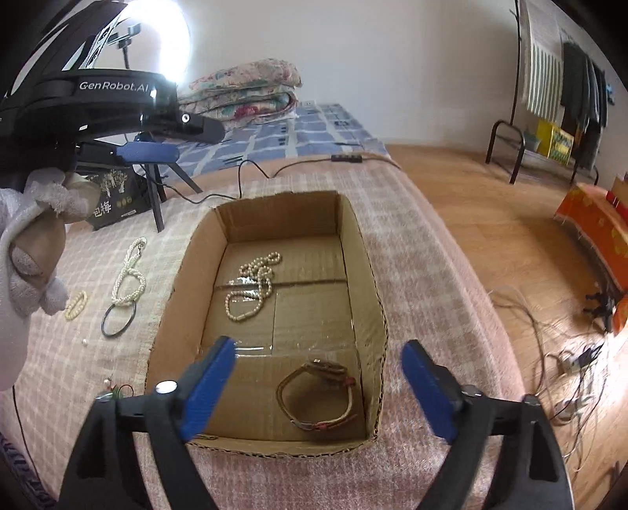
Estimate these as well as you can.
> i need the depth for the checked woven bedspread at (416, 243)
Roughly 29 centimetres.
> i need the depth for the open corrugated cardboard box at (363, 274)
Roughly 21 centimetres.
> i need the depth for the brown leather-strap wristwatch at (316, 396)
Roughly 18 centimetres.
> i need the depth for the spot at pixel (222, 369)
Roughly 9 centimetres.
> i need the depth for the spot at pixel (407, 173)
Roughly 117 centimetres.
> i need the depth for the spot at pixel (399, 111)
Roughly 132 centimetres.
